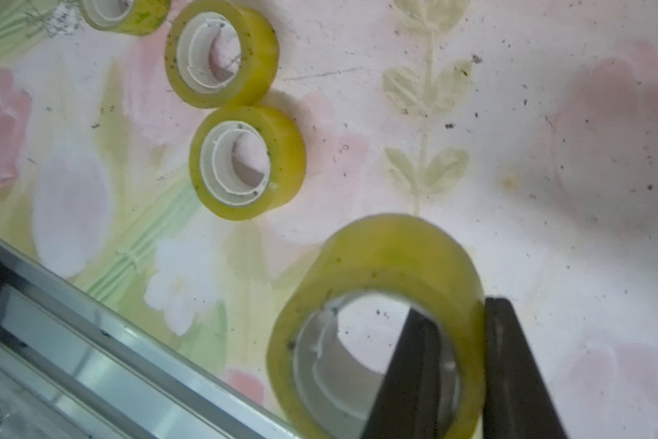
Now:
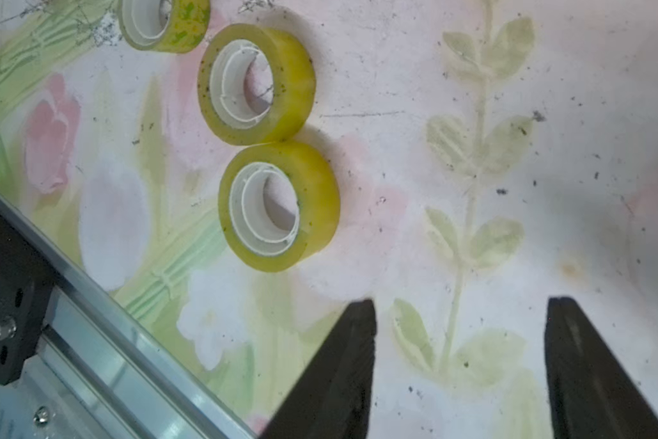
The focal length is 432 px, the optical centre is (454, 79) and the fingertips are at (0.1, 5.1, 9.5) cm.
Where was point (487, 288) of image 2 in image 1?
[441, 210]
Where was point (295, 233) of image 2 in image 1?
[265, 183]
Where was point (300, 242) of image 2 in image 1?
[270, 190]
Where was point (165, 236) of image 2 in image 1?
[130, 213]
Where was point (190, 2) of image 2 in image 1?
out of view
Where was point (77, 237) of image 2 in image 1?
[30, 229]
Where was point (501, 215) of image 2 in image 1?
[450, 146]
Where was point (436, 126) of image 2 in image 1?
[390, 77]
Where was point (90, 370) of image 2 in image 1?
[48, 363]
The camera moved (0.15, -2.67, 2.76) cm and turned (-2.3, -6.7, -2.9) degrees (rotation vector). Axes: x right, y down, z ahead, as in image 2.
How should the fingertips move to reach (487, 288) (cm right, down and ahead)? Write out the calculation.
Match in image 1: (441, 210)
Lens distortion: small
With the camera's turn undone = (441, 210) rotated by (2.3, 6.7, 2.9) degrees = (485, 192)
Disparity in y = 192 - 288 = -96 px
Pixels from centre = 192 - 79 = 113 px
Depth = (focal length * move down - pixels from centre * move ahead) / disparity = (432 * (-2.67) - 113 * 2.76) / (-96) = (-1153.44 - 311.88) / (-96) = -1465.32 / (-96) = 15.3 cm
Right of the camera: about 1.2 cm
Down from the camera: about 6.9 cm
From the fingertips = (right, down, depth) - fingertips = (1.2, 6.9, 15.3) - (0.1, 5.1, 9.5) = (1.1, 1.8, 5.8) cm
Would closing now pinch that exact spot? no
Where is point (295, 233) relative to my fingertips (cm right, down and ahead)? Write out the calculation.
Match in image 1: (265, 183)
Lens distortion: small
With the camera's turn undone = (265, 183) rotated by (2.3, 6.7, 2.9) degrees = (319, 153)
Disparity in y = 153 - 233 = -80 px
Pixels from centre = 153 - 79 = 74 px
Depth = (focal length * move down - pixels from centre * move ahead) / disparity = (432 * (-2.67) - 74 * 2.76) / (-80) = (-1153.44 - 204.24) / (-80) = -1357.68 / (-80) = 17.0 cm
Right of the camera: about -6.2 cm
Down from the camera: about 5.6 cm
From the fingertips = (right, down, depth) - fingertips = (-6.2, 5.6, 17.0) - (0.1, 5.1, 9.5) = (-6.3, 0.5, 7.5) cm
Would closing now pinch that exact spot? no
